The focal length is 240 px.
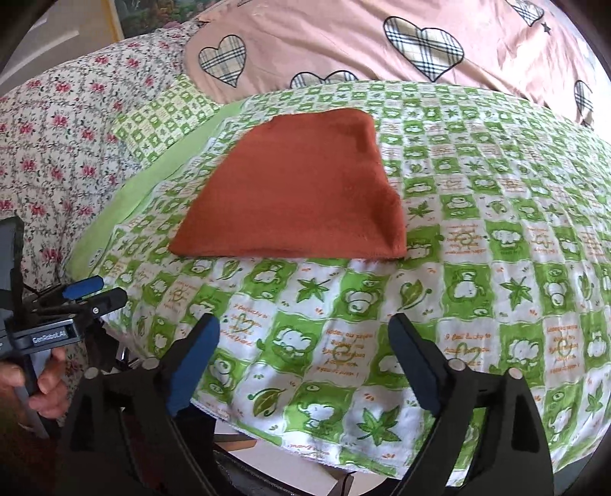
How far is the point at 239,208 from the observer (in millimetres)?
225

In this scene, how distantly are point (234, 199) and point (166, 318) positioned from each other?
0.457 feet

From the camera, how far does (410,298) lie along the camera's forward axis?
0.149 meters

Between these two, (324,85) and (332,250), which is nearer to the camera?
(332,250)

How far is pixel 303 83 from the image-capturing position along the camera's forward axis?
548 mm

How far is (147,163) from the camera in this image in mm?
576

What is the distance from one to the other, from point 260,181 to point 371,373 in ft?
0.703

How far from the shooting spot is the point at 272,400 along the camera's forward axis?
5.23 inches

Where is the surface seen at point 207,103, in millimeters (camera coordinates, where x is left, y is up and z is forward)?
(332, 516, 653)

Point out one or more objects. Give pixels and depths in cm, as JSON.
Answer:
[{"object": "wedge", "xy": [302, 192], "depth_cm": 22.2}]

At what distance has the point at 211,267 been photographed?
221mm

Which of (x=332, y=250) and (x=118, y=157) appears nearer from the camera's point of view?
(x=332, y=250)

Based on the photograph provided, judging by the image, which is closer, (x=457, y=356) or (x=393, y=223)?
(x=457, y=356)

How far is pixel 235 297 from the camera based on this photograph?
0.623ft

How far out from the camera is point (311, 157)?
261 millimetres

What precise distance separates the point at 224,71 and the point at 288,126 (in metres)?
0.495

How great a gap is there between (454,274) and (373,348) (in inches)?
3.05

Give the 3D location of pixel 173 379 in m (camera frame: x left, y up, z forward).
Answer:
(0.046, -0.046, 0.065)
